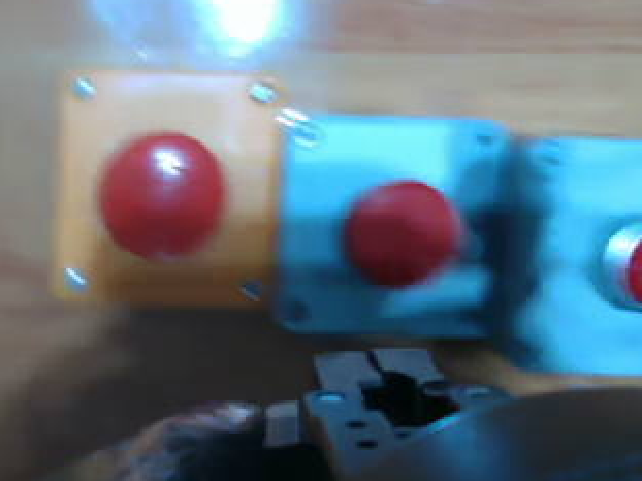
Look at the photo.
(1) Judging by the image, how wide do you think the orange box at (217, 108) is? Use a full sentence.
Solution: The width across the orange box at (217, 108) works out to 7.0cm.
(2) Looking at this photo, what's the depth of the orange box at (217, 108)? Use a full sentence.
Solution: In camera coordinates, the orange box at (217, 108) has a depth of 30.2cm.
